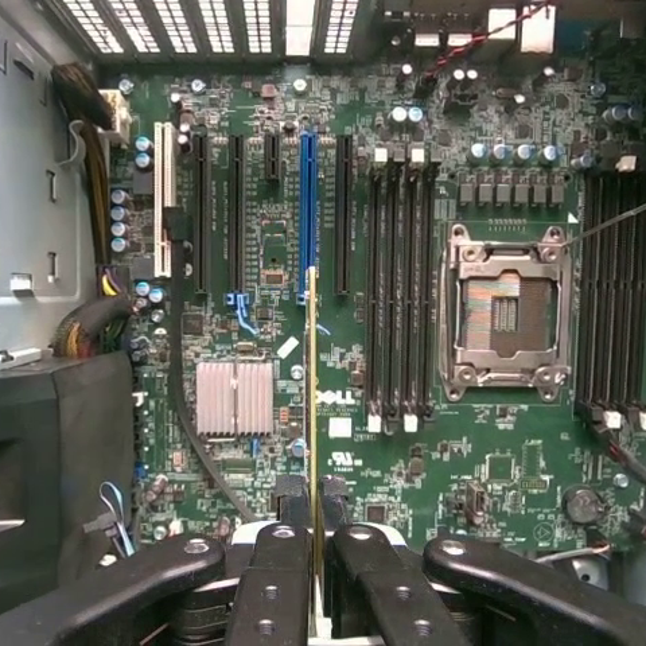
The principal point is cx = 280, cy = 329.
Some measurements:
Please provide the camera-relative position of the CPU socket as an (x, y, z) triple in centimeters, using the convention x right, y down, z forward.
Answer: (13.1, -1.0, 30.9)
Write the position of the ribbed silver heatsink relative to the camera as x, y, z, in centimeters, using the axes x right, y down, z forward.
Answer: (-2.6, 4.0, 31.1)
